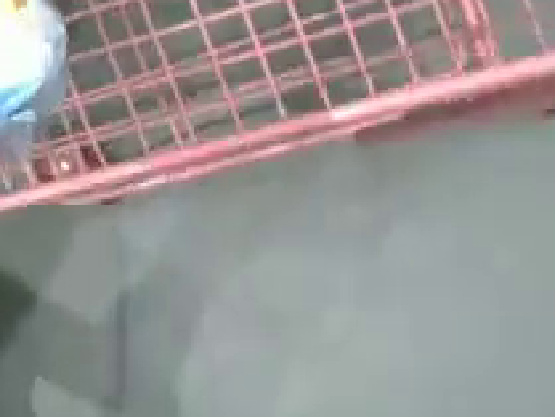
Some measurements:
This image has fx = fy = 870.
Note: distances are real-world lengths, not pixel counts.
Distance, pixel (216, 250) to pixel (394, 245)? 214mm
Please estimate how far pixel (450, 394) lies from pixel (489, 155). 298mm
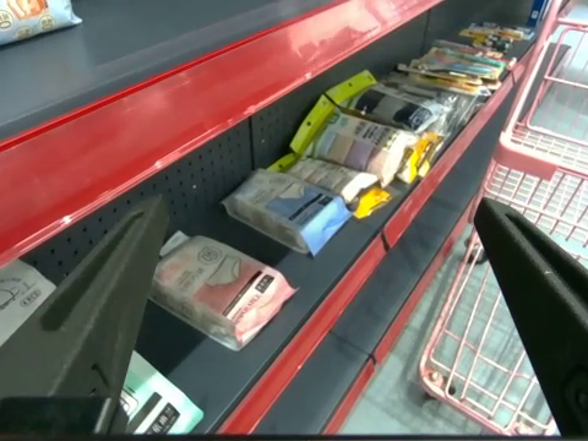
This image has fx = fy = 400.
Distance, pixel (275, 379) to pixel (71, 131)? 461mm
Please estimate how far pixel (33, 382) lies from pixel (310, 202). 657mm
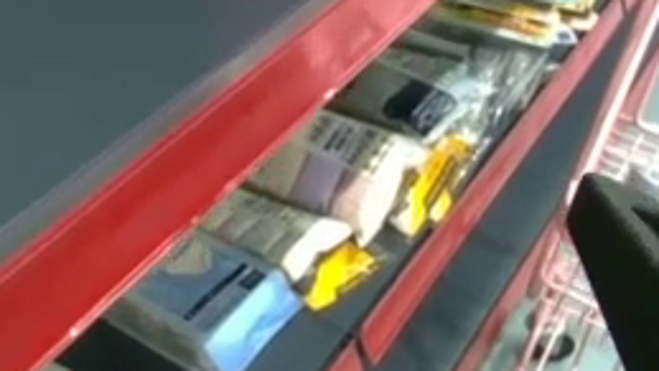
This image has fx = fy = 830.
Distance, pixel (92, 290) to pixel (604, 240)? 213mm
Please estimate how far pixel (393, 90) lies from pixel (41, 59). 635mm
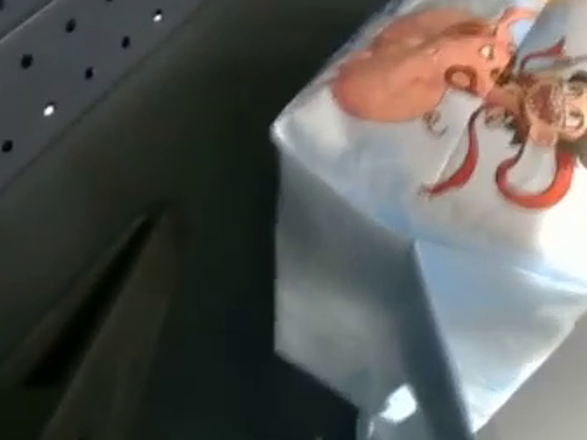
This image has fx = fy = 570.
Distance, pixel (257, 27) to pixel (255, 112)? 64mm
Please estimate how far pixel (339, 170) lies from pixel (109, 72). 202mm
